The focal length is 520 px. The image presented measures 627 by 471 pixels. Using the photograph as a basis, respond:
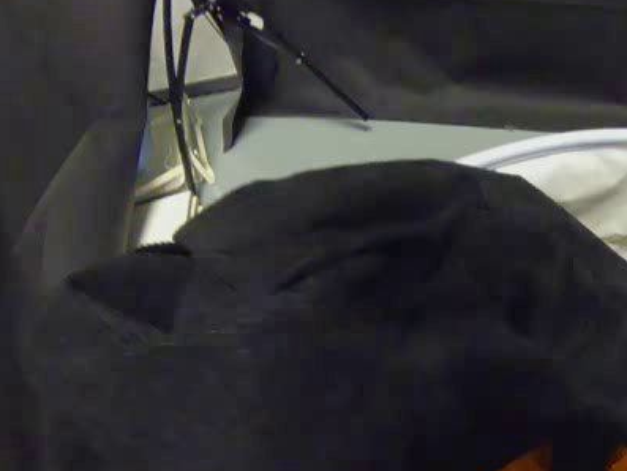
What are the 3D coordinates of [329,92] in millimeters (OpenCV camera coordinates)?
(14, -304, 952)

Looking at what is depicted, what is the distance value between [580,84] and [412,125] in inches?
12.93

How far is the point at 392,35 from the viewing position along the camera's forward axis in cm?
82.1

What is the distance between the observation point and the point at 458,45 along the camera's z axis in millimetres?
792

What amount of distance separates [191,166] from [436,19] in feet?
1.71

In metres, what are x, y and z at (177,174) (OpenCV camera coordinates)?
(-0.268, -0.120, 0.938)

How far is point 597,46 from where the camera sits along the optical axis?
0.69 meters

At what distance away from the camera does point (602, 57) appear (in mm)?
700

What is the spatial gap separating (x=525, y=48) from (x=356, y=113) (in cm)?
34.5

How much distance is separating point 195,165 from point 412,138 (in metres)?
0.42

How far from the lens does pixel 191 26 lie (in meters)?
0.80

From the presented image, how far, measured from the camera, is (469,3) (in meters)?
0.71

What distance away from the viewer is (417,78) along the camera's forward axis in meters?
0.88

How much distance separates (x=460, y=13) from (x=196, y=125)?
577 millimetres

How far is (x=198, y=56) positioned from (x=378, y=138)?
0.44 meters

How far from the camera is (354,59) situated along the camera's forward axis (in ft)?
2.92

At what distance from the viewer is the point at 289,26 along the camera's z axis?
869 mm

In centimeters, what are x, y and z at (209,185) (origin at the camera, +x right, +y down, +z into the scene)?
(-21.0, -10.2, 97.5)
